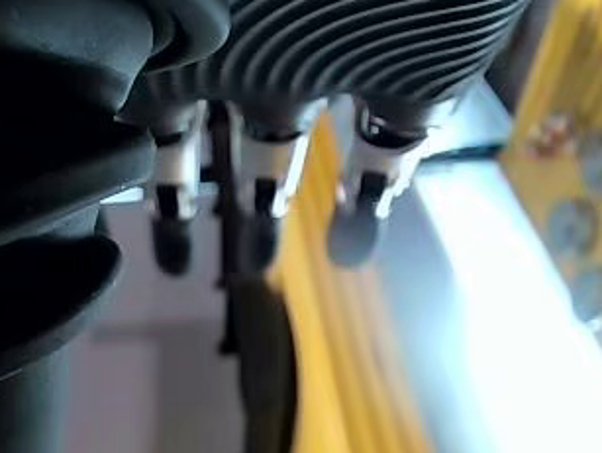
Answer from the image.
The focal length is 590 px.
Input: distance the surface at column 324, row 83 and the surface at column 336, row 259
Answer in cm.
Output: approx. 8.2cm
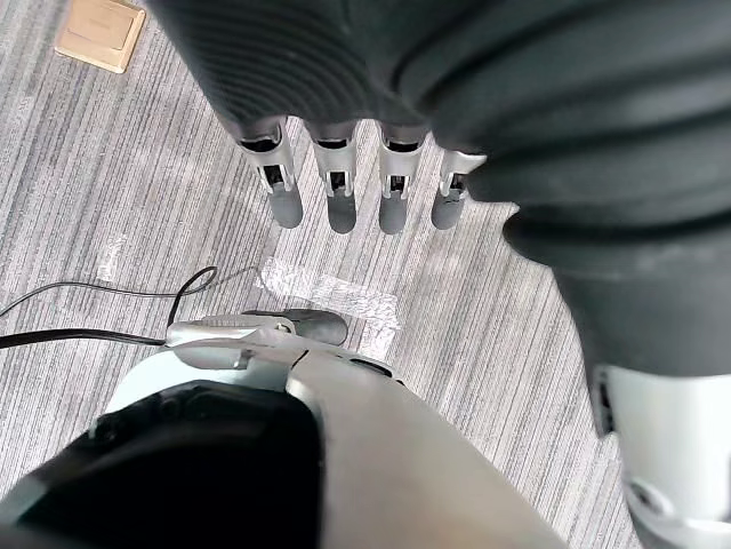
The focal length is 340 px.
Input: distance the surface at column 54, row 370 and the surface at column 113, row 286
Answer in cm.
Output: approx. 16.0cm
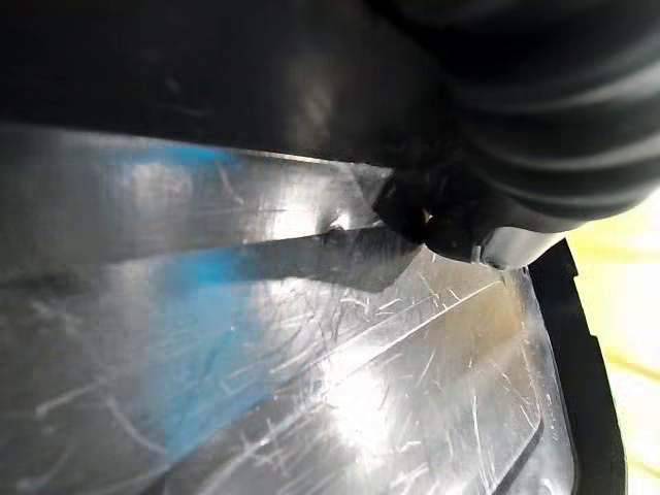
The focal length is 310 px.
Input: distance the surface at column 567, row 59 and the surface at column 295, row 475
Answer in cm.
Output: approx. 8.8cm
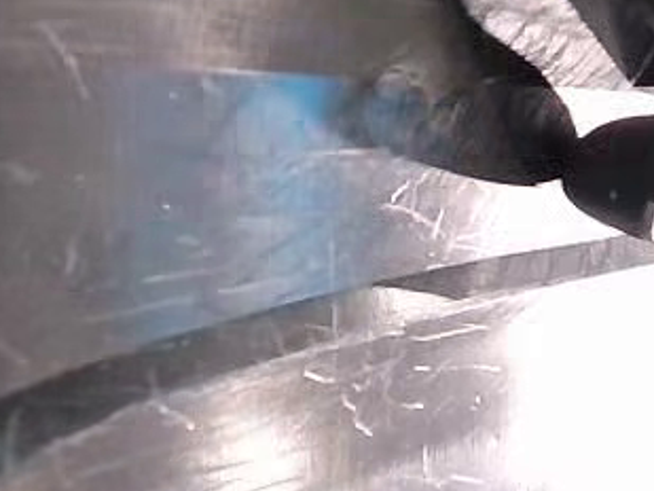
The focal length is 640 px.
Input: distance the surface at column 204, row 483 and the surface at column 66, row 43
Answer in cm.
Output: approx. 5.7cm
